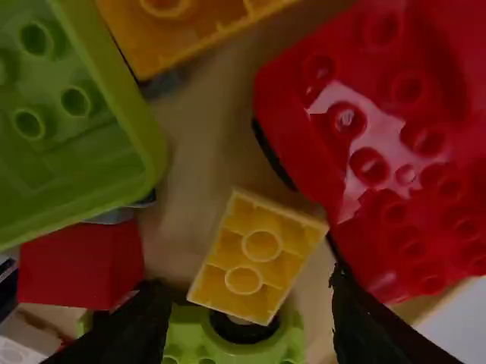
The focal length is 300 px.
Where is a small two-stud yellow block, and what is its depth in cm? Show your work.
Position in the image: (254, 258)
Opposite edges: (214, 242), (295, 278)
Span in the image = √((295 − 214)² + (278 − 242)²) = 89 px
Actual span ≈ 2.8 cm
Distance = focal length × actual span ÷ span in the image = 300 × 2.8 ÷ 89 = 9.4 cm
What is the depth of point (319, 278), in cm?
12.9
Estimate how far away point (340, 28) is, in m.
0.069
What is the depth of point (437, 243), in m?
0.084
